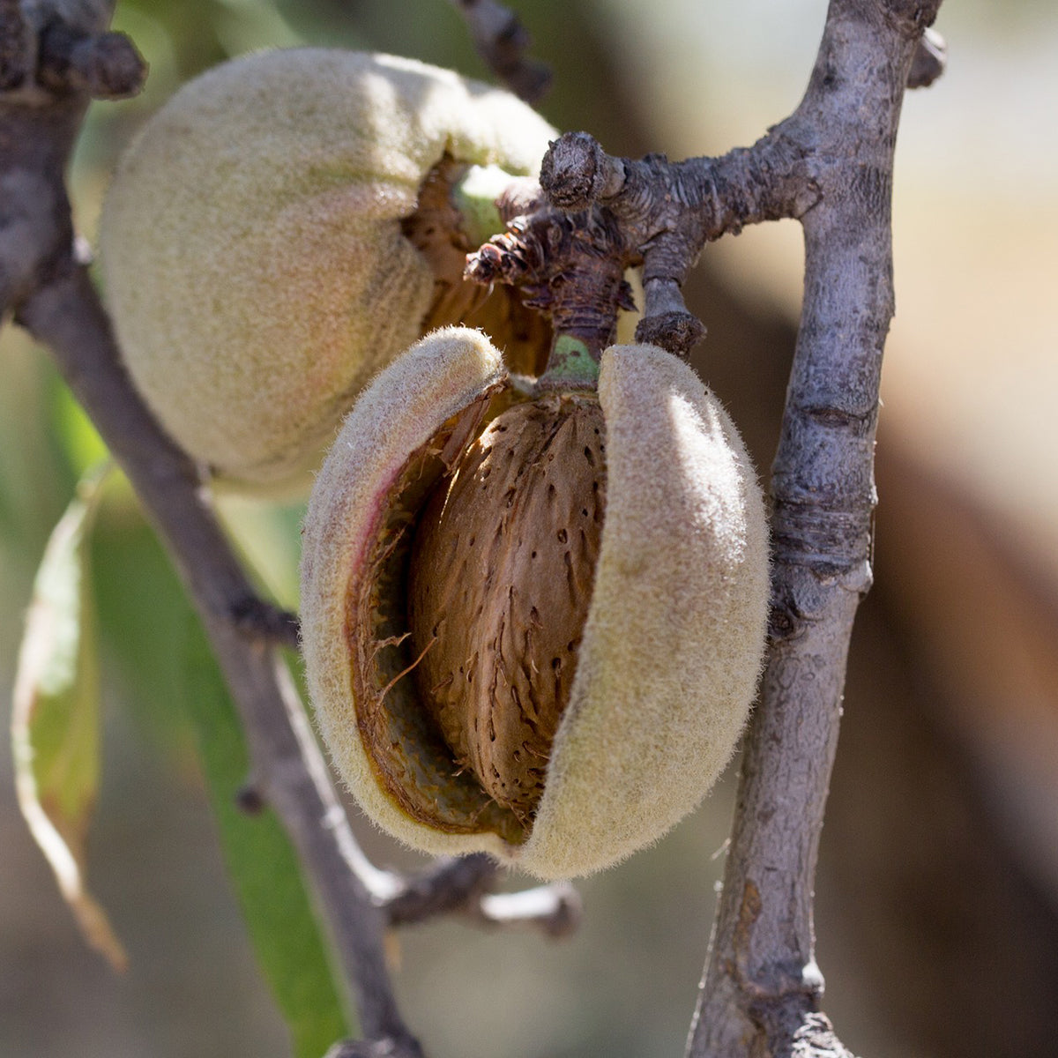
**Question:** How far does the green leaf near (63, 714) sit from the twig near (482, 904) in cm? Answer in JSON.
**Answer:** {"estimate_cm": 4.4}

